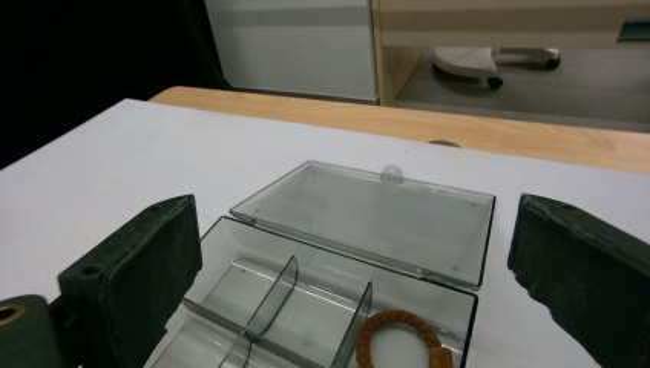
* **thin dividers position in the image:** (279, 295)
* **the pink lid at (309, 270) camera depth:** can't see any pink lid
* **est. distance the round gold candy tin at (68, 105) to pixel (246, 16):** not visible
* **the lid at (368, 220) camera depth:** 28.5 cm
